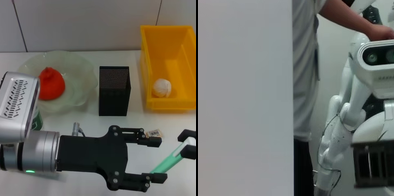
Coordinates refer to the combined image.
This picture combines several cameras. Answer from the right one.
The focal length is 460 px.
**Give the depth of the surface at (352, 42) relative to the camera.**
78.0 in

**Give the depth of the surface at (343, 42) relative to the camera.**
95.9 in

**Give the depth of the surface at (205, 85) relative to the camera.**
27.4 in

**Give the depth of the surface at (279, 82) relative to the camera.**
27.6 in

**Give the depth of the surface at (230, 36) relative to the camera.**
27.2 in

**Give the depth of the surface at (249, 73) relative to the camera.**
27.4 in

